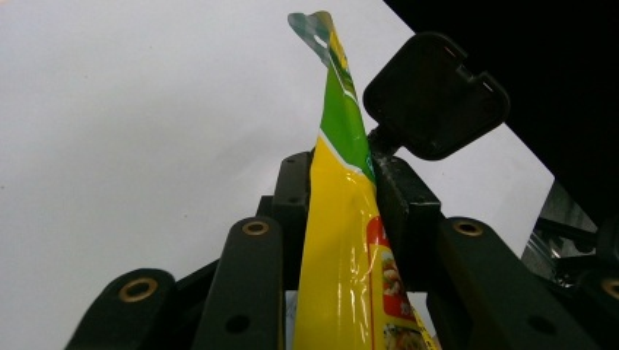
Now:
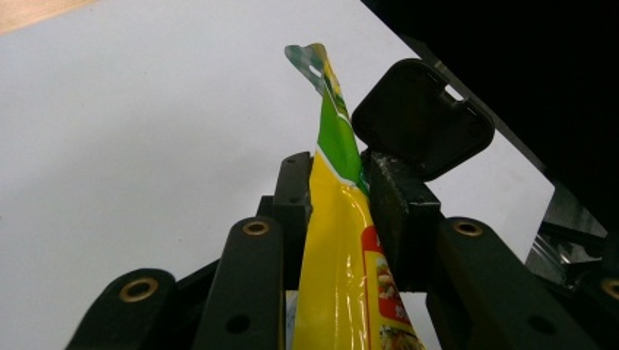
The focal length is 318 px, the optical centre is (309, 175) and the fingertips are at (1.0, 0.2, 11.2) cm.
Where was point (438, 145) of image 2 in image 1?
[451, 122]
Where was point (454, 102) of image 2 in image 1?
[471, 77]
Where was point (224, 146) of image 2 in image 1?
[228, 124]
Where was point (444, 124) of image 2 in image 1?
[458, 100]
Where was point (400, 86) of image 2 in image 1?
[416, 60]
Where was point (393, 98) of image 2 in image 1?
[408, 73]
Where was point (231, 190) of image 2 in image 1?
[235, 169]
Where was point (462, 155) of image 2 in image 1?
[474, 132]
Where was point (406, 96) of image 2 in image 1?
[421, 71]
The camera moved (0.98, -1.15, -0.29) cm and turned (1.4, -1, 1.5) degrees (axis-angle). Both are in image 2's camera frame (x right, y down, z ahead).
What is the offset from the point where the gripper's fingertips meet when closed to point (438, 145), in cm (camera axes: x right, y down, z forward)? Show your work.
Same point in image 1: (451, 122)
Lens distortion: small
Corrected for the turn = (451, 122) rotated by (-1.4, 1, -1.5) degrees = (456, 126)
Disparity in y = 126 − 145 = -19 px
Pixels from centre = 126 − 175 = -49 px
Depth = (focal length × move down − pixels from centre × move ahead) ÷ disparity = (318 × (-1.15) − (-49) × (-0.29)) ÷ (-19) = (-365.7 − 14.21) ÷ (-19) = -379.91 ÷ (-19) = 20.0 cm
Right of the camera = (x − centre x) × depth ÷ focal length = (438 − 309) × 20.0 ÷ 318 = 8.1 cm
Down from the camera = (y − centre y) × depth ÷ focal length = (145 − 175) × 20.0 ÷ 318 = -1.9 cm
Offset = (right, down, depth) − fingertips = (8.1, -1.9, 20.0) − (1.0, 0.2, 11.2) = (7.1, -2.1, 8.8) cm
Would the fingertips close on that exact spot? no
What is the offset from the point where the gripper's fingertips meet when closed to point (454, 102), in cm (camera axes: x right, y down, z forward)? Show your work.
Same point in image 1: (471, 77)
Lens distortion: small
Corrected for the turn = (471, 77) rotated by (-1.4, 1, -1.5) degrees = (474, 80)
Disparity in y = 80 − 102 = -22 px
Pixels from centre = 80 − 175 = -95 px
Depth = (focal length × move down − pixels from centre × move ahead) ÷ disparity = (318 × (-1.15) − (-95) × (-0.29)) ÷ (-22) = (-365.7 − 27.55) ÷ (-22) = -393.25 ÷ (-22) = 17.9 cm
Right of the camera = (x − centre x) × depth ÷ focal length = (454 − 309) × 17.9 ÷ 318 = 8.2 cm
Down from the camera = (y − centre y) × depth ÷ focal length = (102 − 175) × 17.9 ÷ 318 = -4.1 cm
Offset = (right, down, depth) − fingertips = (8.2, -4.1, 17.9) − (1.0, 0.2, 11.2) = (7.2, -4.3, 6.7) cm
Would the fingertips close on that exact spot? no
